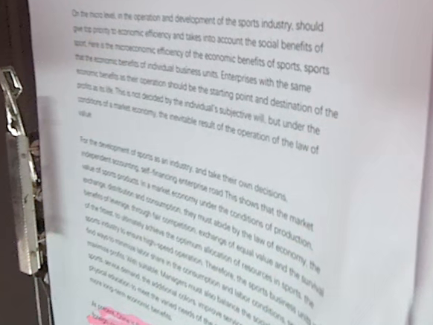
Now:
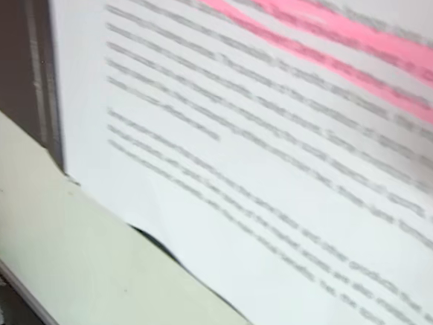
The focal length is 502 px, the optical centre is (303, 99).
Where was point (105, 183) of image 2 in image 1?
out of view
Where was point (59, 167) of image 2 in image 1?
out of view
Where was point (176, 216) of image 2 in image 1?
out of view
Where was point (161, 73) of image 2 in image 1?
out of view
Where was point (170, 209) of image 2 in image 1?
out of view
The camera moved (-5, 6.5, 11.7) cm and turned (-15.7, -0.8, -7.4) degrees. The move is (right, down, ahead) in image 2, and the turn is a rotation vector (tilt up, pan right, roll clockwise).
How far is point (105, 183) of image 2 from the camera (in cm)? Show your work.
Match in image 1: out of view, so can't triangulate
Depth by eye ~ 22.5 cm
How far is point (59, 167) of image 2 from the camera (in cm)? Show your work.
Match in image 1: out of view, so can't triangulate
Depth by eye ~ 25.2 cm
